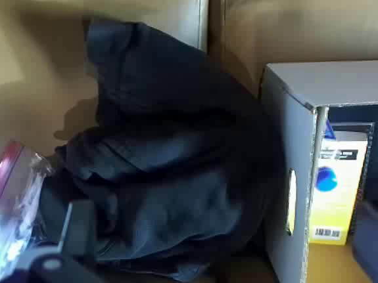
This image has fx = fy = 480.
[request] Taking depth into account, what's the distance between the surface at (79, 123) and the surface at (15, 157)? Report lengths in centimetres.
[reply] approximately 12.6 centimetres
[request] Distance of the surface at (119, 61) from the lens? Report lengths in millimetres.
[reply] approximately 729 millimetres
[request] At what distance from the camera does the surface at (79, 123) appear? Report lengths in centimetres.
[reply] approximately 84.8 centimetres
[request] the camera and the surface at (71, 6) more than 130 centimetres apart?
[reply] no
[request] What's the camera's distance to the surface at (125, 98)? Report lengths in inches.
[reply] approximately 29.5 inches
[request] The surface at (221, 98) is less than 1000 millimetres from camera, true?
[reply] yes
